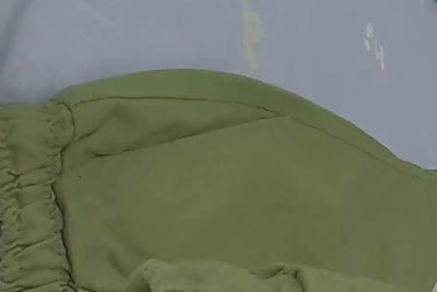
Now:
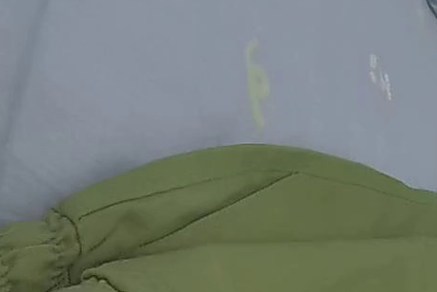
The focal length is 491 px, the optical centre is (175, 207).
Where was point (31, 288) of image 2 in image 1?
[28, 157]
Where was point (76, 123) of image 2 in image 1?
[77, 29]
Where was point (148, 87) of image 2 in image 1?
[148, 10]
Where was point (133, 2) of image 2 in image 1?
out of view
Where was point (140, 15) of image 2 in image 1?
out of view
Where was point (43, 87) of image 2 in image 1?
out of view
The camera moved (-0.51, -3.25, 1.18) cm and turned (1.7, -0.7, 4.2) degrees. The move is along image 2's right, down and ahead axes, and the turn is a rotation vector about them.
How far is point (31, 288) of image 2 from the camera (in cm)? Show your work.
Same point in image 1: (28, 157)
Lens distortion: small
Corrected for the turn = (28, 157) rotated by (-1.7, 0.7, -4.2) degrees = (32, 182)
Shift in y = 182 − 288 = -106 px
Pixels from centre = 182 − 207 = -25 px
Depth = (focal length × move down − pixels from centre × move ahead) / shift = (491 × (-3.25) − (-25) × 1.18) / (-106) = (-1595.75 − (-29.5)) / (-106) = -1566.25 / (-106) = 14.8 cm
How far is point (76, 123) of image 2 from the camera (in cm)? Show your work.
Same point in image 1: (77, 29)
Lens distortion: too large to triangulate
Estimated depth ≈ 18.5 cm
